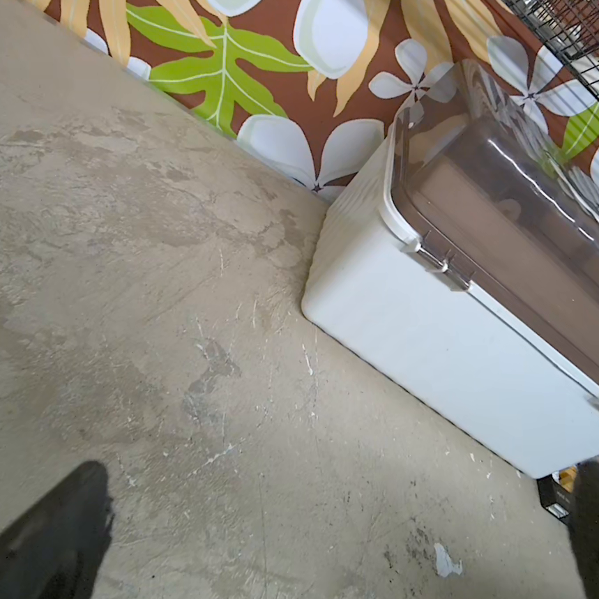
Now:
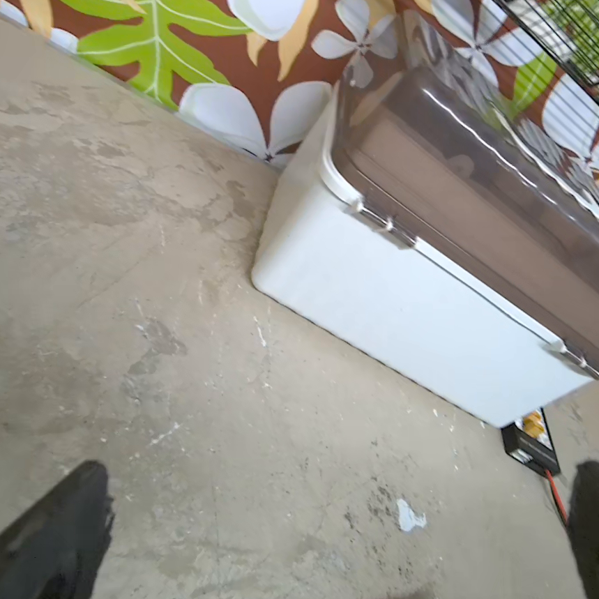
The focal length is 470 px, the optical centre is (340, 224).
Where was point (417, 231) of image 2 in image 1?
[471, 274]
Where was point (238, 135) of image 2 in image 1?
[290, 165]
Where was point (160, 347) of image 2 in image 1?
[217, 368]
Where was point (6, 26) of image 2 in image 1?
[90, 53]
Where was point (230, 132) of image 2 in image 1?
[283, 162]
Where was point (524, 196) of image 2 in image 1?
[571, 244]
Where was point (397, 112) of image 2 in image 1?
[453, 156]
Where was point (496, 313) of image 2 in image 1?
[543, 362]
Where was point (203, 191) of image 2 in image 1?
[258, 218]
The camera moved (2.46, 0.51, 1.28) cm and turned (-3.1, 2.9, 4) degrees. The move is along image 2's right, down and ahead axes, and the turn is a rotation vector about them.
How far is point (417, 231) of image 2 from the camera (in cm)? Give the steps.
Match in image 1: (471, 274)
Lens distortion: small
With the camera's turn undone = (471, 274) rotated by (3.1, -2.9, -4) degrees = (447, 240)
Disparity in x = 447 - 417 = 30 px
Pixels from centre = 447 - 340 = 107 px
Depth = (focal length * move right - pixels from centre * move ahead) / disparity = (470 * 2.46 - 107 * 1.28) / 30 = (1156.2 - 136.96) / 30 = 1019.24 / 30 = 34.0 cm
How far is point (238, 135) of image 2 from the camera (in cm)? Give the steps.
Match in image 1: (290, 165)
Lens distortion: small, but non-square pixels can throw off triangulation
Estimated depth ~ 55.5 cm
